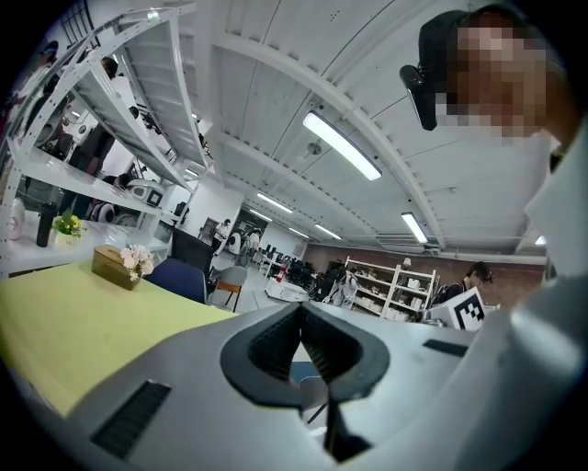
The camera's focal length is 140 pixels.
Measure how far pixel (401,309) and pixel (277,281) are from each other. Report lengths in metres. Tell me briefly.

About 3.45 m.

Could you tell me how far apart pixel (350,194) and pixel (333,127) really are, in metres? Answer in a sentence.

They're about 1.89 m apart.

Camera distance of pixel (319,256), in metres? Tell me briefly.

5.70 m, roughly.

